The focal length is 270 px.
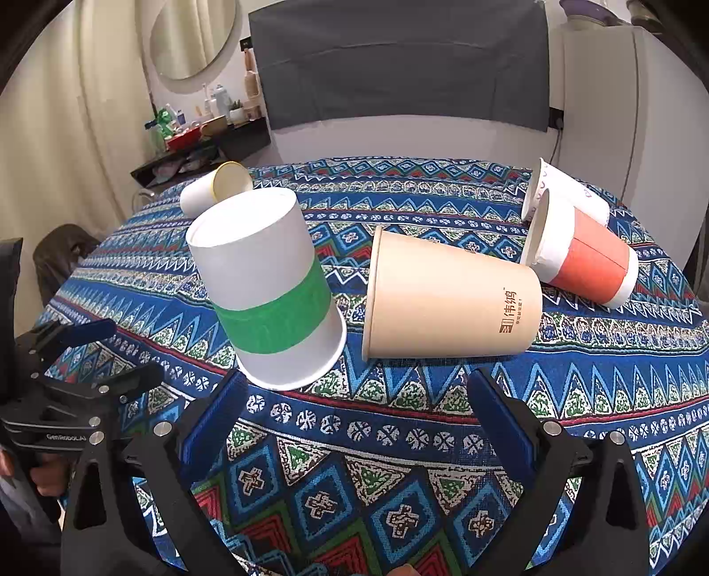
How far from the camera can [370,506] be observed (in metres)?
0.095

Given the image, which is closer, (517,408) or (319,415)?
(517,408)

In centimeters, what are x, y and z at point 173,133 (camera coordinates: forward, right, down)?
(94.4, -88.9, -79.5)

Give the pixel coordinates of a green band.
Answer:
[274,319]

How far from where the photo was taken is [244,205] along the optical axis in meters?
0.114

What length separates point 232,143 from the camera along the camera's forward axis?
32.68 inches

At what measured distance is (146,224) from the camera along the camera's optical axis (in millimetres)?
391

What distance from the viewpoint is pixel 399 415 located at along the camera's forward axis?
12.8 centimetres

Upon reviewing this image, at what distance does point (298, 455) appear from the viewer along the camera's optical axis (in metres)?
0.117

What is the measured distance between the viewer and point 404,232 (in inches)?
9.79

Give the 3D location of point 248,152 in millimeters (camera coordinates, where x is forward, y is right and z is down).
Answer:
(920, -423, -567)

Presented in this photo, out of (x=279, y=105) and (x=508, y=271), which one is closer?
(x=508, y=271)

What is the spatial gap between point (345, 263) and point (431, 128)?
3.063ft

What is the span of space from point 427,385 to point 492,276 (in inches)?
2.63

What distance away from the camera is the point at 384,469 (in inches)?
4.26

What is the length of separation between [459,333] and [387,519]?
3.61 inches

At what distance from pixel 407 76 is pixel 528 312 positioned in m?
1.027

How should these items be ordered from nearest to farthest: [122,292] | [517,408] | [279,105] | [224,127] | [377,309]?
1. [517,408]
2. [377,309]
3. [122,292]
4. [224,127]
5. [279,105]

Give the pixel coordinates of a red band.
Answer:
(585, 262)
